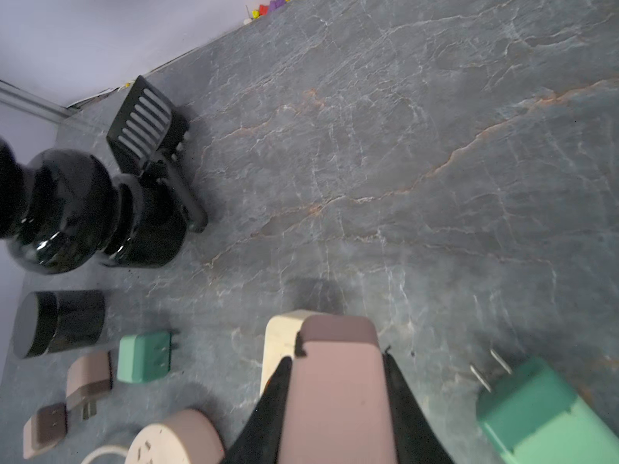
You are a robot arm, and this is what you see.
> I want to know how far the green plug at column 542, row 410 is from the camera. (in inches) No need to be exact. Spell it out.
Four inches
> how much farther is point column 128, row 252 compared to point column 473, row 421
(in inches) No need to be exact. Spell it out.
Five inches
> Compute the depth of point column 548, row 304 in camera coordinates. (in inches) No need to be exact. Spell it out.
Five inches
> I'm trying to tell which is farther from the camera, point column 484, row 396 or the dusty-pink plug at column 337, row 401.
Point column 484, row 396
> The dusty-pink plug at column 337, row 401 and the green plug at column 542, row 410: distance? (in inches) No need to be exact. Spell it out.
Four inches
